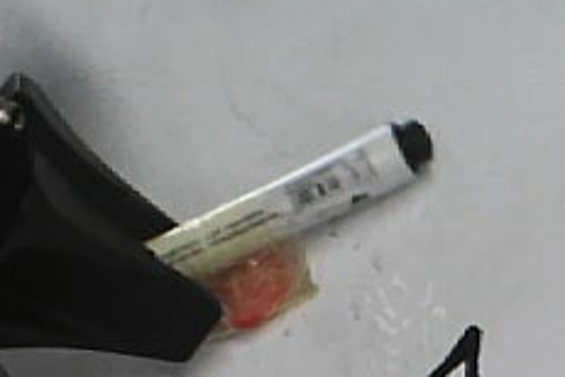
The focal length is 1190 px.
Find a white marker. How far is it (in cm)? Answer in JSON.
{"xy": [385, 160], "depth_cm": 34.3}
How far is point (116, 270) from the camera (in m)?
0.310
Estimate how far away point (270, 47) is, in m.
0.375
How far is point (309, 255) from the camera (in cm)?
34.8
